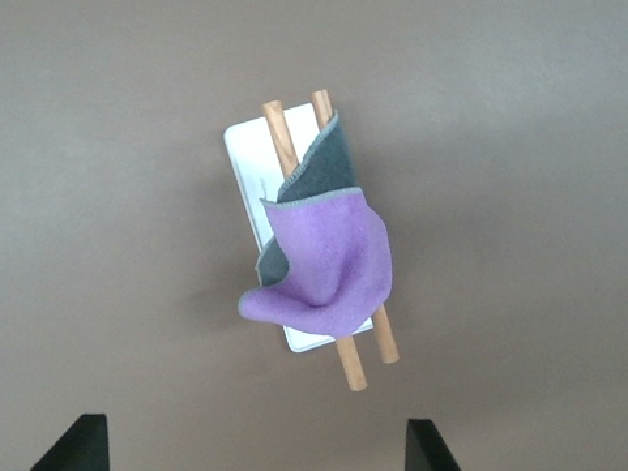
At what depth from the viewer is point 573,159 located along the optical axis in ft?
1.883

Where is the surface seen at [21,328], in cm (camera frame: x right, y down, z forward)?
(-28.8, 9.1, 47.9)

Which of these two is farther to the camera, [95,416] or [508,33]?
[508,33]

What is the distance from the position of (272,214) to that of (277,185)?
0.386ft

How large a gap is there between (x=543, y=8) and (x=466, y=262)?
278 millimetres

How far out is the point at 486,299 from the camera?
1.883 feet

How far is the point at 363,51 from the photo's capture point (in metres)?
0.515

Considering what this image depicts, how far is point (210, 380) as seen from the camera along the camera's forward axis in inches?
20.57

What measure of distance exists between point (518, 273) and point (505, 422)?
0.587 feet

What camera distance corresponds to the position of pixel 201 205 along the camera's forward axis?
0.501 meters

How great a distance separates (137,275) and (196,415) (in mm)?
162

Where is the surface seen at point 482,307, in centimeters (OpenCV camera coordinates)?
(18.8, 8.1, 57.4)

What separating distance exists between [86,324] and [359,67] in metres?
0.375

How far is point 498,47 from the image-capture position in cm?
54.1

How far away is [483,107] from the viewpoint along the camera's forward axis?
546mm

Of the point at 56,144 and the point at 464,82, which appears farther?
the point at 464,82

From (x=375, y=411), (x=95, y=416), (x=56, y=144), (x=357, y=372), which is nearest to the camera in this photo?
(x=95, y=416)

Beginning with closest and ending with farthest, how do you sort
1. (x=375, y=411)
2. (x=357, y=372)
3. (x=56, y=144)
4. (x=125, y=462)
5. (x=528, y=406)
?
(x=357, y=372) → (x=56, y=144) → (x=125, y=462) → (x=375, y=411) → (x=528, y=406)

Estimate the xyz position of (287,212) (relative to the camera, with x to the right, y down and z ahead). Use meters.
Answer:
(-0.020, -0.018, 0.385)

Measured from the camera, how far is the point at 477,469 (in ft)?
1.963

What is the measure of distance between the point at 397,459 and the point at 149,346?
0.310 m

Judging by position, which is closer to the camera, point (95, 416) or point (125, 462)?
point (95, 416)

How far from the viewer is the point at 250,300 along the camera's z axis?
430mm
